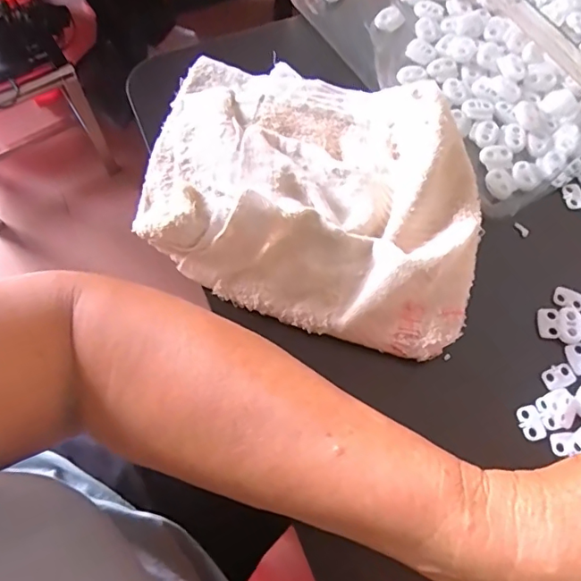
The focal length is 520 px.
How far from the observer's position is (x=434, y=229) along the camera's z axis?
0.305 metres

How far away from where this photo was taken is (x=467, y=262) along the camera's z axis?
0.295m

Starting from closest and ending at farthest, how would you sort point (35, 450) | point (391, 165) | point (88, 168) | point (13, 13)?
1. point (35, 450)
2. point (391, 165)
3. point (13, 13)
4. point (88, 168)

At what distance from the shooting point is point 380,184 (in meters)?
0.321

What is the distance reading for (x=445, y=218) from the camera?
30.4cm

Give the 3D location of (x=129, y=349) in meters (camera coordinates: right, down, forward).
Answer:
(-0.077, 0.028, 0.248)

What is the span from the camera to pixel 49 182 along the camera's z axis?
1207 mm

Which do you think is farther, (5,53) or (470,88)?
(5,53)

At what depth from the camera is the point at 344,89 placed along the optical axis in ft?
1.195

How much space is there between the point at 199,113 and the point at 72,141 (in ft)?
3.067

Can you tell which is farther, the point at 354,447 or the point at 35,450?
the point at 35,450

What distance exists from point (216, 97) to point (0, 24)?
76.3 cm

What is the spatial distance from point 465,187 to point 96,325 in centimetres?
21.5

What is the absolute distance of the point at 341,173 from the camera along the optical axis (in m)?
0.322

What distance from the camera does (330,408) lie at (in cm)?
22.4

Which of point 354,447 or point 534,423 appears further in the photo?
point 534,423

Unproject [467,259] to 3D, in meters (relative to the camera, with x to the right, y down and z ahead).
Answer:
(0.101, -0.017, 0.295)

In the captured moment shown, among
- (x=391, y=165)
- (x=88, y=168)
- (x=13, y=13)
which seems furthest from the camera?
(x=88, y=168)

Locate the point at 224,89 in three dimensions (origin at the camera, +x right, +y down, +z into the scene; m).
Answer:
(-0.045, -0.137, 0.355)

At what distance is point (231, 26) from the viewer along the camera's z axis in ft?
3.650

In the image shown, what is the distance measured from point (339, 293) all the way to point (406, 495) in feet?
0.419

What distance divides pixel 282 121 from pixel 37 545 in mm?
271

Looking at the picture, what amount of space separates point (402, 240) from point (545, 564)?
0.180m
